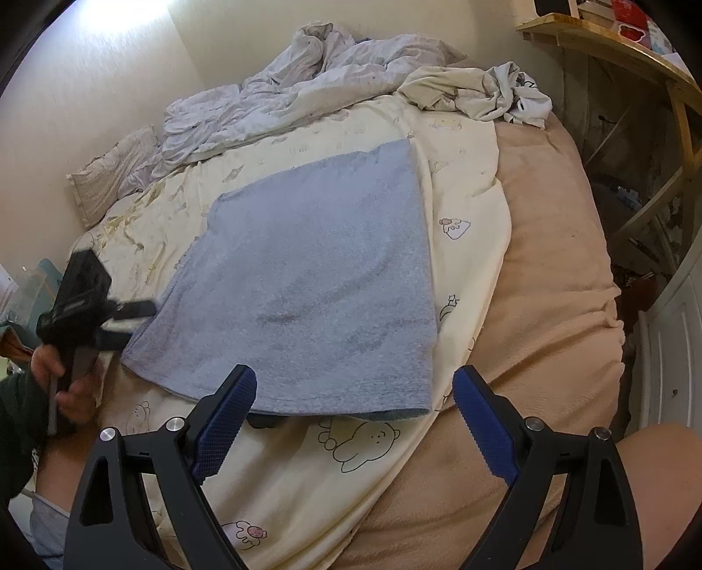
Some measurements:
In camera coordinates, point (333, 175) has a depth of 0.34 m.
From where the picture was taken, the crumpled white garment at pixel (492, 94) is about 0.31 m away.
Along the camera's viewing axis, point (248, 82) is 0.89 m out.
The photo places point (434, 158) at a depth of 0.29 m.
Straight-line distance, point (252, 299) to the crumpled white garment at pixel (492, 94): 0.47 m.
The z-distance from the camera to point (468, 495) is 0.11 m.
